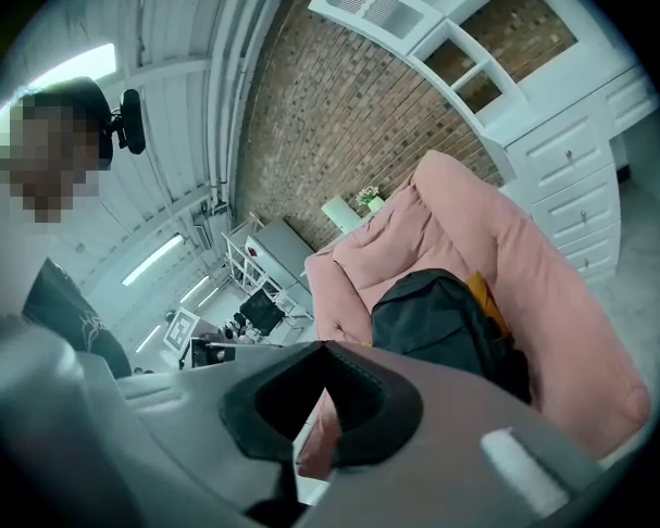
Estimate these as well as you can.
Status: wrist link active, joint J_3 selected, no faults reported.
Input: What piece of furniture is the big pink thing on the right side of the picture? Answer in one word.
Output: Armchair
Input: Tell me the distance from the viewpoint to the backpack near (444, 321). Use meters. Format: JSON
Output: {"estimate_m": 0.26}
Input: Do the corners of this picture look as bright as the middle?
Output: No, the corners are dark, as with a wide fisheye lens.
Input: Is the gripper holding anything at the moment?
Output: No, it doesn't appear to be holding anything.
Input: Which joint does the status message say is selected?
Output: Joint J_3
